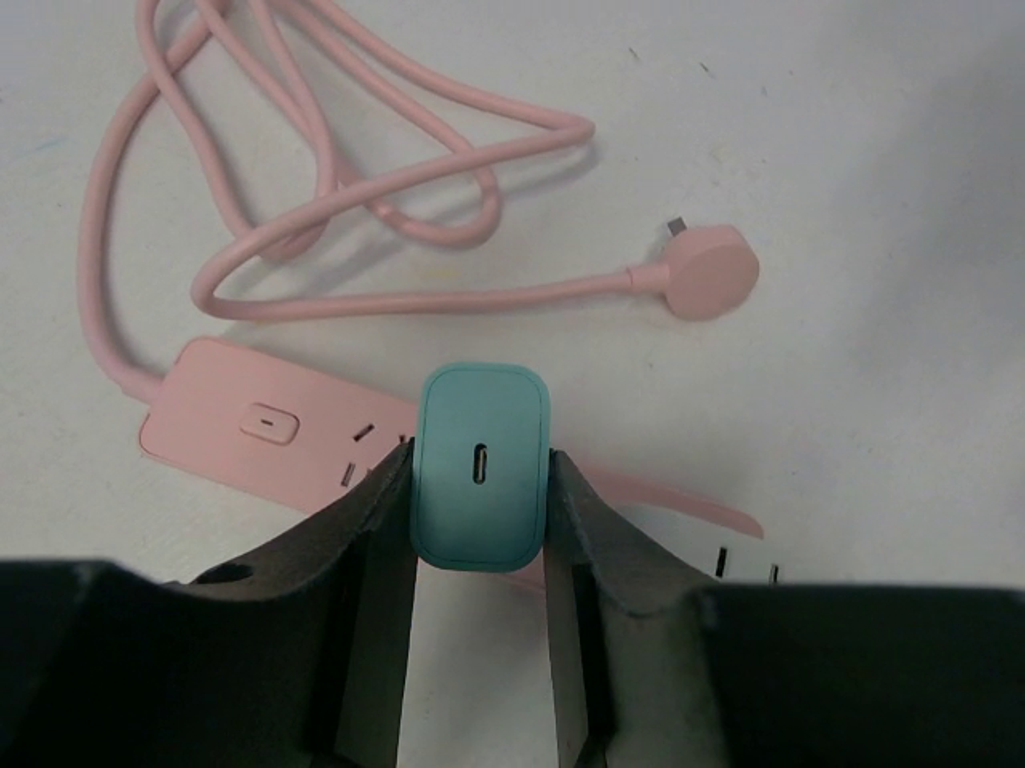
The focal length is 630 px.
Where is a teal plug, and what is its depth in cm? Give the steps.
Position in the image: (482, 431)
Edges: (413, 465), (546, 469)
Span in the image = √((546 − 413)² + (469 − 465)²) = 133 px
True span ≈ 2.7 cm
Distance from the camera = focal length × true span ÷ span in the image = 630 × 2.7 ÷ 133 = 12.8 cm
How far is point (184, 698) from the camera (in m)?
0.03
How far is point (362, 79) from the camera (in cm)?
27.4
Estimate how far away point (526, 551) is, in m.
0.09
